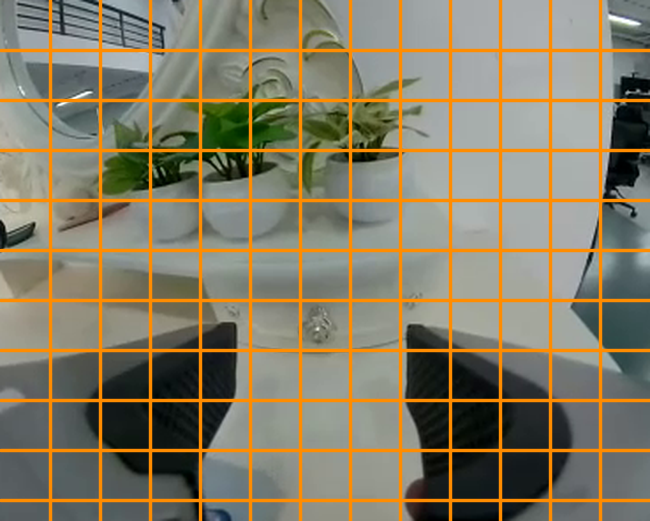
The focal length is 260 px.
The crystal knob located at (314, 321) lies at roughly 18.5 cm from the camera.
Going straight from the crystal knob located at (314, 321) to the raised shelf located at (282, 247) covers 5.7 cm.
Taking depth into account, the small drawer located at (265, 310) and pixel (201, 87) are 21.6 cm apart.
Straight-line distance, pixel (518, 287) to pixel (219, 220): 26.6 cm.
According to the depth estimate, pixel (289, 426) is 16.1 cm from the camera.
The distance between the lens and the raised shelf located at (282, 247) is 16.6 cm.
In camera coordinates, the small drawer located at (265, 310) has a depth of 18.8 cm.
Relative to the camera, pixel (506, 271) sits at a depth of 25.1 cm.
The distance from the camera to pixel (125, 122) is 21.9 cm.
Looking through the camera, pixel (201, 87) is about 20.6 cm away.
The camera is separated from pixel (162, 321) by 24.7 cm.
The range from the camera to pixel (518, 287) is 22.9 cm.
